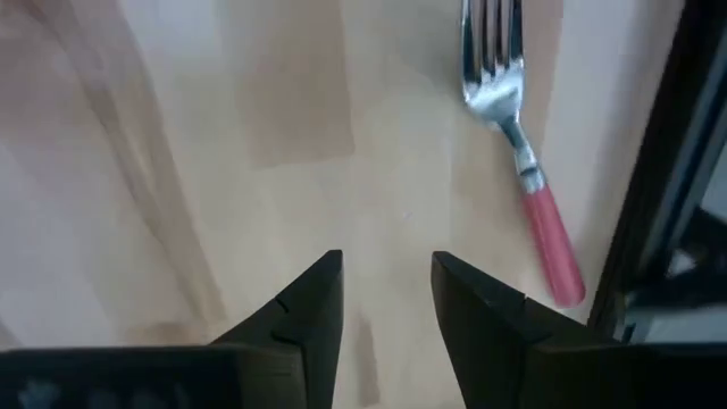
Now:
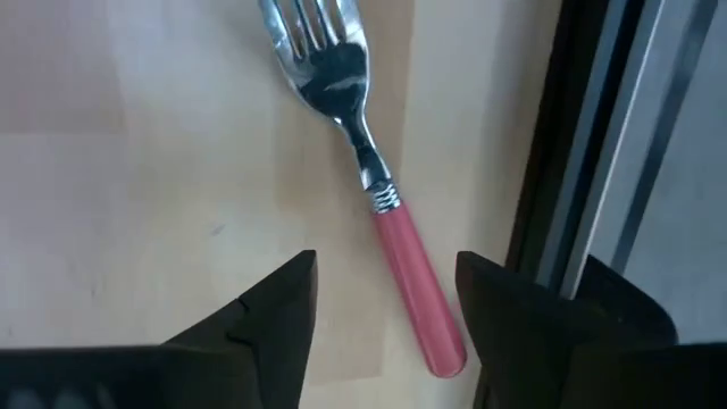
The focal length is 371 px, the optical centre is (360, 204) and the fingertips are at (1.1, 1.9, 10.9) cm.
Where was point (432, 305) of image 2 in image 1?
[562, 257]
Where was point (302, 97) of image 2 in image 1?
[473, 110]
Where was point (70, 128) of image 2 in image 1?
[319, 158]
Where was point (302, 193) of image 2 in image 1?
[467, 184]
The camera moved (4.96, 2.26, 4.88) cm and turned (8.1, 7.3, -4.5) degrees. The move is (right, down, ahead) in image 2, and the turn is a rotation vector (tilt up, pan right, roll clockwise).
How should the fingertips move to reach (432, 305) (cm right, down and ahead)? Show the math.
Match in image 1: (562, 257)
Lens distortion: small
Corrected for the turn = (562, 257) rotated by (-8.1, -7.3, 4.5) degrees = (503, 321)
Disparity in x = 503 - 432 = 71 px
Pixels from centre = 503 - 360 = 143 px
Depth = (focal length * move right - pixels from centre * move ahead) / disparity = (371 * 4.96 - 143 * 4.88) / 71 = (1840.16 - 697.84) / 71 = 1142.32 / 71 = 16.1 cm
Right of the camera = (x - centre x) * depth / focal length = (432 - 360) * 16.1 / 371 = 3.1 cm
Down from the camera = (y - centre y) * depth / focal length = (305 - 204) * 16.1 / 371 = 4.4 cm
From the fingertips = (right, down, depth) - fingertips = (3.1, 4.4, 16.1) - (1.1, 1.9, 10.9) = (2.0, 2.5, 5.2) cm
Between the fingers? no
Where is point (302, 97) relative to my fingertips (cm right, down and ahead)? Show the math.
Match in image 1: (473, 110)
Lens distortion: small
Corrected for the turn = (473, 110) rotated by (-8.1, -7.3, 4.5) degrees = (426, 173)
Disparity in x = 426 - 302 = 124 px
Pixels from centre = 426 - 360 = 66 px
Depth = (focal length * move right - pixels from centre * move ahead) / disparity = (371 * 4.96 - 66 * 4.88) / 124 = (1840.16 - 322.08) / 124 = 1518.08 / 124 = 12.2 cm
Right of the camera = (x - centre x) * depth / focal length = (302 - 360) * 12.2 / 371 = -1.9 cm
Down from the camera = (y - centre y) * depth / focal length = (97 - 204) * 12.2 / 371 = -3.5 cm
From the fingertips = (right, down, depth) - fingertips = (-1.9, -3.5, 12.2) - (1.1, 1.9, 10.9) = (-3.0, -5.4, 1.3) cm
Between the fingers? no
